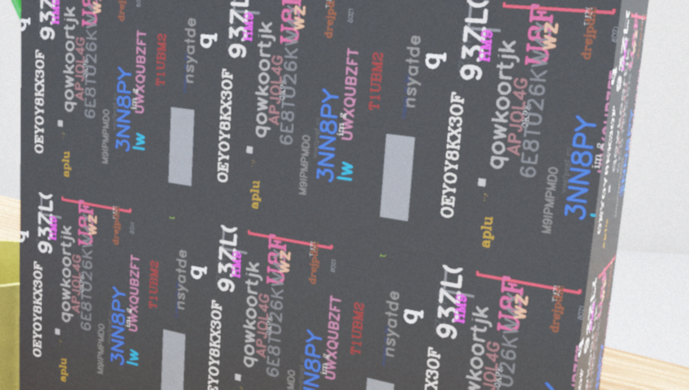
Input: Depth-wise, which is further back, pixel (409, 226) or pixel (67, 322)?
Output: pixel (67, 322)
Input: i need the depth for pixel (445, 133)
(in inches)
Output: 11.3 in
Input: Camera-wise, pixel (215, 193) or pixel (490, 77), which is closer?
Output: pixel (490, 77)
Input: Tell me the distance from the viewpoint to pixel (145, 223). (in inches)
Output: 13.3 in
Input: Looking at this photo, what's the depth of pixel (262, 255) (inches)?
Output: 12.6 in
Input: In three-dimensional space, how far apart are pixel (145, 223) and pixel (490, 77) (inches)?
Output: 5.4 in
